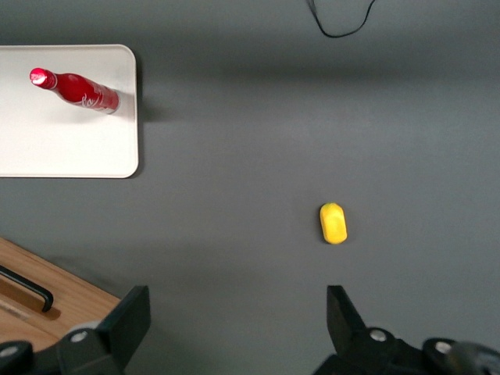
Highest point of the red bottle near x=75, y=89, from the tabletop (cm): 18.2
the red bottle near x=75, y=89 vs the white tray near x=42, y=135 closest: red bottle
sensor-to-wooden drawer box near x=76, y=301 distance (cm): 58.5
